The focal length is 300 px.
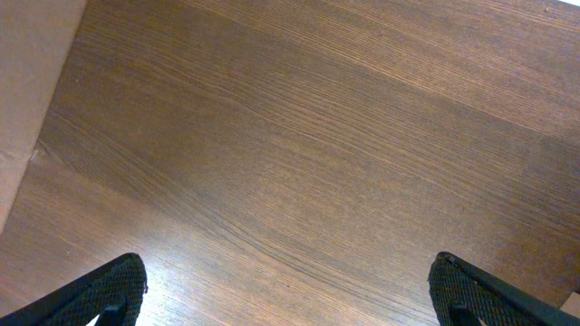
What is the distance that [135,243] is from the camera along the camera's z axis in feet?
1.318

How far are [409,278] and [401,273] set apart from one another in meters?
0.011

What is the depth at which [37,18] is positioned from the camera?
425 mm

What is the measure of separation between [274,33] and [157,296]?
384 millimetres

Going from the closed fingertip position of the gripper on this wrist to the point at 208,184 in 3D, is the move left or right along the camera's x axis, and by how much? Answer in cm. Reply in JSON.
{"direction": "left", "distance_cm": 10.8}

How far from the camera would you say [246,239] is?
1.250 ft

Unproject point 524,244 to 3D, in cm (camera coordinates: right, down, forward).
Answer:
(27.0, 9.4, 33.8)

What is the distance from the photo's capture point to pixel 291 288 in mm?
372

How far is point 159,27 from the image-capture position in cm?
40.1

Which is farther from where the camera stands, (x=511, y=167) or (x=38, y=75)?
(x=38, y=75)

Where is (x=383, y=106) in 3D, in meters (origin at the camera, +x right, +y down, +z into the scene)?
(0.113, -0.070, 0.360)

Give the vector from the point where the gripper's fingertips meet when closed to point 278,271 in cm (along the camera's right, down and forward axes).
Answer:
(-1.5, 10.3, 28.0)

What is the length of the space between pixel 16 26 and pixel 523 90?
2.259 feet

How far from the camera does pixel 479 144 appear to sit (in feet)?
1.132

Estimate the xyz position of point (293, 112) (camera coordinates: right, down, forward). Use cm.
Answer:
(0.2, -6.5, 37.5)

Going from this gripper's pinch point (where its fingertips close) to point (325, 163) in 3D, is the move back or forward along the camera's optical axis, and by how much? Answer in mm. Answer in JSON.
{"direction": "forward", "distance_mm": 273}

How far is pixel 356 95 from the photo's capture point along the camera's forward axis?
0.365 m

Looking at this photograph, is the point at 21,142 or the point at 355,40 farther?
the point at 21,142

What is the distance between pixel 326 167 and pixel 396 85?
131 mm

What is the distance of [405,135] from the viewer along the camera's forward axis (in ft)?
1.169

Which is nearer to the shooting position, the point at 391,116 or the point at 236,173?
the point at 391,116

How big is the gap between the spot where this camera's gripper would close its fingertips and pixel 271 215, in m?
0.284

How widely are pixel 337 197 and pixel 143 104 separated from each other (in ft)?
0.953

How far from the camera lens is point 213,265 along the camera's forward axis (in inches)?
15.21

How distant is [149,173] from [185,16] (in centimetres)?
21.8
